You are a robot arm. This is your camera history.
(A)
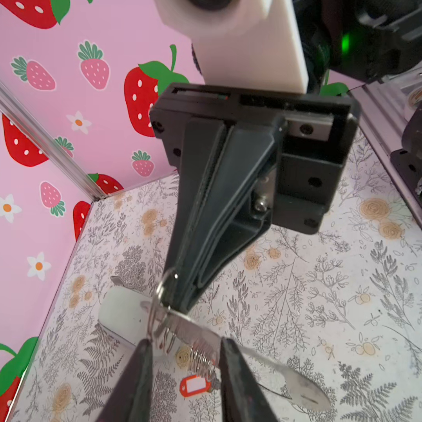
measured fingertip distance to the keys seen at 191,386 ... 34 cm
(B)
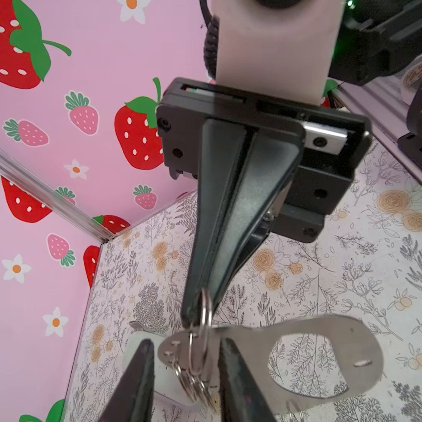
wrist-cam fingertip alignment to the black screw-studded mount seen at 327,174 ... 7 cm right, 4 cm up
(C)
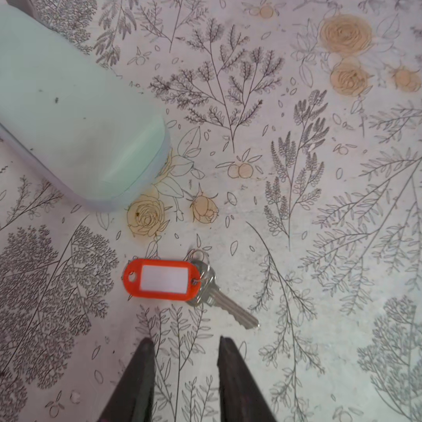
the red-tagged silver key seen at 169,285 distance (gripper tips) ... 7 cm
